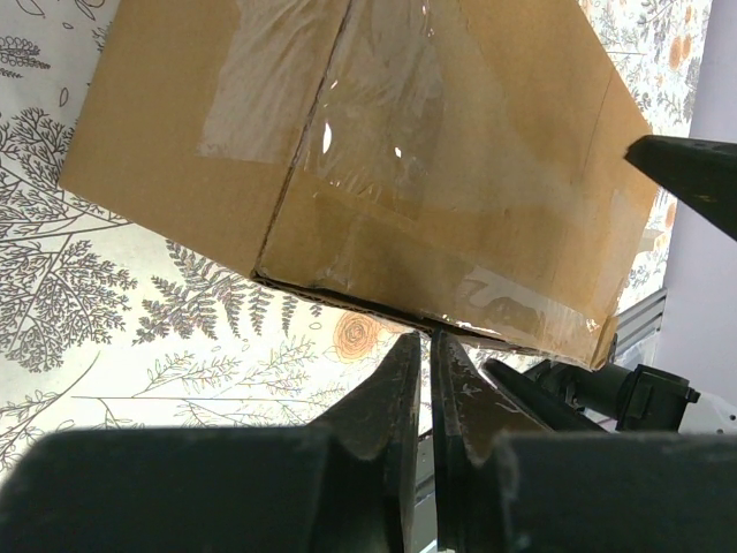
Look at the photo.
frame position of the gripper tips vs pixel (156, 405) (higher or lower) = higher
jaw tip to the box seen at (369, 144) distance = 2.5 inches
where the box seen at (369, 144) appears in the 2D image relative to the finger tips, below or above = above
